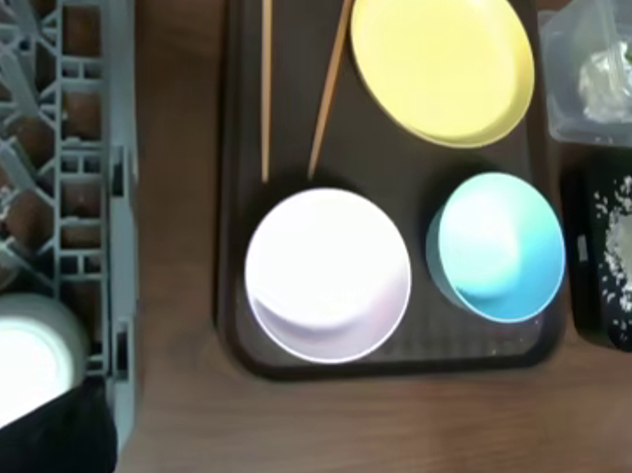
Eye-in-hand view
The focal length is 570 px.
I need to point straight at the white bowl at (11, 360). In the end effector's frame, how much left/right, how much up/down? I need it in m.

0.172 meters left and 0.109 meters down.

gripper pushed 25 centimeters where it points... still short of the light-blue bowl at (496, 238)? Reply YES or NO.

YES.

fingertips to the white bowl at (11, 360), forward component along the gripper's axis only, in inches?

5.4 inches.

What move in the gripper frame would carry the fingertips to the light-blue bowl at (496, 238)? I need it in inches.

4.2 inches right, 6.6 inches down and 14.3 inches forward.

